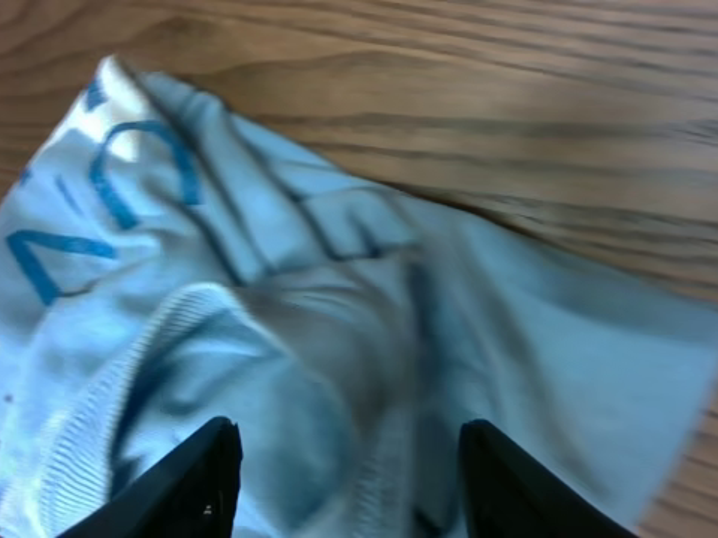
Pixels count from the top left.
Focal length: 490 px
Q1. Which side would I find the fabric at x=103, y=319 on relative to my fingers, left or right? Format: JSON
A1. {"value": "left"}

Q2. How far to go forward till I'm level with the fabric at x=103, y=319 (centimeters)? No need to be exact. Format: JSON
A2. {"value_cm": 4}

